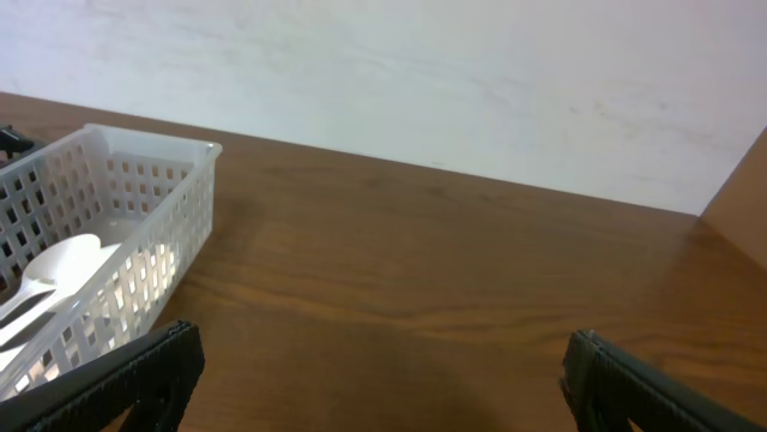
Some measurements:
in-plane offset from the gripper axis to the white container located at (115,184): Left 0.255m, down 0.056m.
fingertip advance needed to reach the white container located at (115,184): 0.274m.
